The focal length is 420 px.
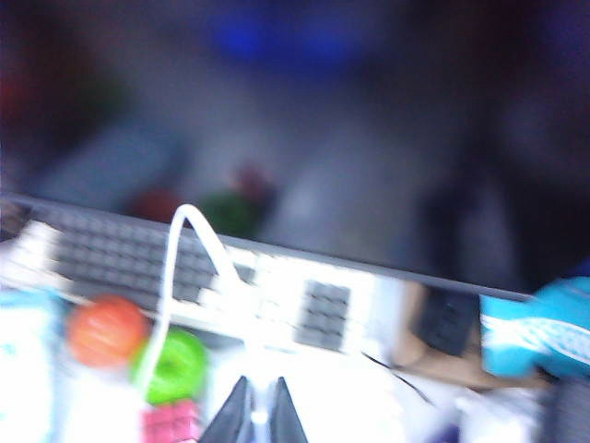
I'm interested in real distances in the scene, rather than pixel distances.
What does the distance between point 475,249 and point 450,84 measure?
166mm

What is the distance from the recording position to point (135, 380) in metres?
0.43

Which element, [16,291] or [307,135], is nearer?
[307,135]

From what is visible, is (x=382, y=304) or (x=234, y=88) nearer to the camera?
(x=234, y=88)

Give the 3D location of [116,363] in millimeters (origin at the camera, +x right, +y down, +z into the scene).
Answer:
(-195, 152, 447)

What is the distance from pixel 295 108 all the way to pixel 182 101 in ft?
0.22

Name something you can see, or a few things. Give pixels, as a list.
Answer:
- Type-C charging cable (168, 278)

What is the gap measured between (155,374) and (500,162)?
37.3 cm

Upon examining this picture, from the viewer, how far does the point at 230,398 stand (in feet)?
0.28

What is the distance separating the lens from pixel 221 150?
0.931 ft

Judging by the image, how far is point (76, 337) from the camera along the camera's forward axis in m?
0.43

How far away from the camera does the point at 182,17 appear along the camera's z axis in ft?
0.67

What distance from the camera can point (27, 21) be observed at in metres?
0.22

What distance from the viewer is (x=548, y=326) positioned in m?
0.48

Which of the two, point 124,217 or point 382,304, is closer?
point 124,217

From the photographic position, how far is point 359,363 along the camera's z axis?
50.8cm

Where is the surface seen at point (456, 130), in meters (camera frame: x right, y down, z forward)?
(0.087, -0.050, 0.234)

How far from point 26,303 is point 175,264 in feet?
0.55
